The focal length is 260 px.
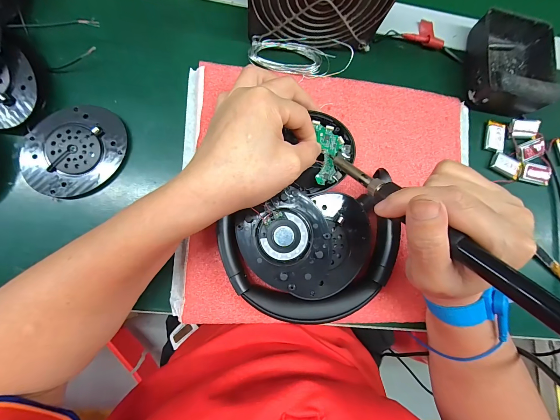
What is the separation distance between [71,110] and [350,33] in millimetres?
258

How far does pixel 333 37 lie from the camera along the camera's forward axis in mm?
250

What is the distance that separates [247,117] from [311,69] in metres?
0.129

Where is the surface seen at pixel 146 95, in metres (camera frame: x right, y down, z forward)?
(-0.124, -0.106, 0.244)

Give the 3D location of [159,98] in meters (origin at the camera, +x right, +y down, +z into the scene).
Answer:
(-0.112, -0.104, 0.245)

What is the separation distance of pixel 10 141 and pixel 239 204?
208 mm

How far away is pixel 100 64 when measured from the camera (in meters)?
0.243

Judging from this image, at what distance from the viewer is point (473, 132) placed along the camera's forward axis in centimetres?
28.0

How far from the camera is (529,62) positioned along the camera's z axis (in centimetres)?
28.8

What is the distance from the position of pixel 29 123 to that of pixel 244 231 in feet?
0.668

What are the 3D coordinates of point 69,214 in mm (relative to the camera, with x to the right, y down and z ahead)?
(-180, 4, 225)

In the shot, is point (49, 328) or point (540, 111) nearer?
point (49, 328)

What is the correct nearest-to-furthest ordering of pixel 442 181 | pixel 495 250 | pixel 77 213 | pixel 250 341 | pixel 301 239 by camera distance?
1. pixel 495 250
2. pixel 442 181
3. pixel 301 239
4. pixel 77 213
5. pixel 250 341

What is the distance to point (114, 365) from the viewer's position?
844 millimetres

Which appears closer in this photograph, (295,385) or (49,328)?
(49,328)

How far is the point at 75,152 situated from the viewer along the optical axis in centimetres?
22.0

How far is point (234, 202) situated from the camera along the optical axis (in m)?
0.166

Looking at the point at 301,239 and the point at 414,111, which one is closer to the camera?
the point at 301,239

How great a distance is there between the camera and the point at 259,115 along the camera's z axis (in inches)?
6.42

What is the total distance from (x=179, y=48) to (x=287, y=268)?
0.226 meters

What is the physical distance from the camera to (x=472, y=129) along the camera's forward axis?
0.916 ft

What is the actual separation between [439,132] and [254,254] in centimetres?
22.2

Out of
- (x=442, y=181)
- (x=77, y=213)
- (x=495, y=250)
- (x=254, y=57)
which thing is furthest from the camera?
(x=254, y=57)
